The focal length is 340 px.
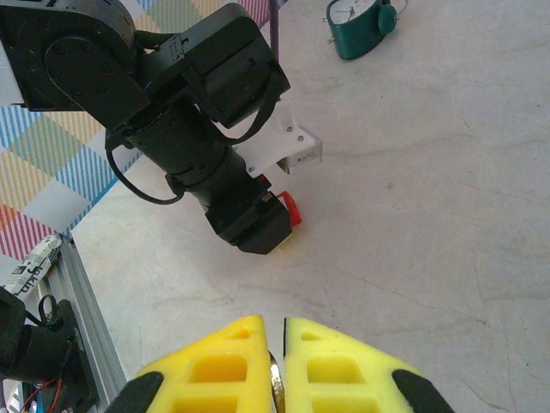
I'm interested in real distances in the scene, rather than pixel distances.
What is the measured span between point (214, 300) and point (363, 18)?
414 millimetres

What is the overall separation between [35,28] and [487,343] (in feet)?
1.13

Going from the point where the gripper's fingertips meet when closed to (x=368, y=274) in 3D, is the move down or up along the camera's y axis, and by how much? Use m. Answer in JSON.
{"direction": "down", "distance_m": 0.026}

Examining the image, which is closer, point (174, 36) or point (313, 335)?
point (313, 335)

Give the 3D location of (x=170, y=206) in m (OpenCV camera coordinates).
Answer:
(-0.157, -0.003, 0.528)

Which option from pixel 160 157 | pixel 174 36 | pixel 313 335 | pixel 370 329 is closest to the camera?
pixel 313 335

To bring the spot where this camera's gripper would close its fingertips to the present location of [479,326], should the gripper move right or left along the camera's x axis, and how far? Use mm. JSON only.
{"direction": "right", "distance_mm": 153}

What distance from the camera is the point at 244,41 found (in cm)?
22.3

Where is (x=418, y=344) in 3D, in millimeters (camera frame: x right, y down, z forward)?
(115, 106, 261)

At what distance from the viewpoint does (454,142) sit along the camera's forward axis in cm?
34.1

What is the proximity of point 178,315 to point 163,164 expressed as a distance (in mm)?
213

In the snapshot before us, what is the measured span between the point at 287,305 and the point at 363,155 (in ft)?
0.62

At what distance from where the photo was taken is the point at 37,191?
0.63 meters

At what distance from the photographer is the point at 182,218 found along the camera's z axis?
49.5 cm

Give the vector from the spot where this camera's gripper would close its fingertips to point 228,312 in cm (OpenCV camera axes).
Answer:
(-4.8, 7.9, 27.4)

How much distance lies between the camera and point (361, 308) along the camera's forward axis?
0.30m

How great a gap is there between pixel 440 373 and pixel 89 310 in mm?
459

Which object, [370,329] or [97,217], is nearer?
[370,329]

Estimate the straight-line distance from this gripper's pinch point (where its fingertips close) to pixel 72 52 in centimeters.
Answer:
18.6

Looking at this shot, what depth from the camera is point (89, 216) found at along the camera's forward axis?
64.7 cm

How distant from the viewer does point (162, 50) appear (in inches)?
8.88

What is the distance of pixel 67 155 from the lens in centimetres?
63.8

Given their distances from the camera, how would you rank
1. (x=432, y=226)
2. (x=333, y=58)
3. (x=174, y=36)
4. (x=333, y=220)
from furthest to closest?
(x=333, y=58)
(x=333, y=220)
(x=432, y=226)
(x=174, y=36)

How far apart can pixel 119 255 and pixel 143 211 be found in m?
0.08

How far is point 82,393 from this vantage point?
39.7cm

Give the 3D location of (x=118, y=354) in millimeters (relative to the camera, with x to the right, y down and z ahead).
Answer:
(-189, 182, 413)

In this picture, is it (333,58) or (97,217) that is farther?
(97,217)
